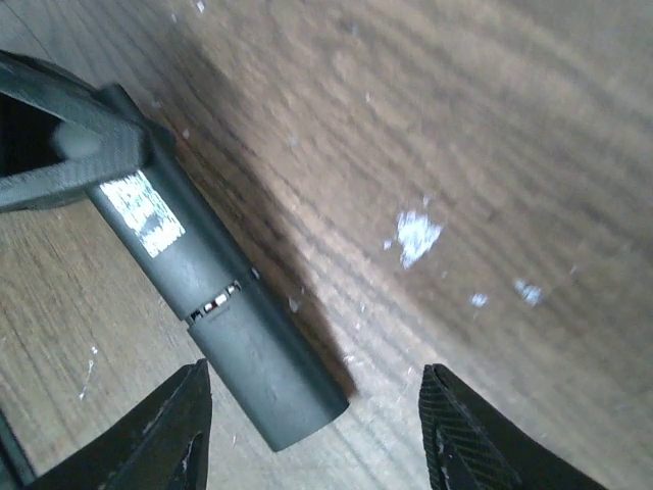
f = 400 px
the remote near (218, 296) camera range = 15.4 centimetres
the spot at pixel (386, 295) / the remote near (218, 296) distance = 6.5 centimetres
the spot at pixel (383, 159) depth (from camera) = 15.7 centimetres
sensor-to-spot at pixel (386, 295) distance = 15.6 centimetres
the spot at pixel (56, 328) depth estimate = 23.0 centimetres
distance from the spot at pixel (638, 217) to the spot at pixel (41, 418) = 31.0 centimetres
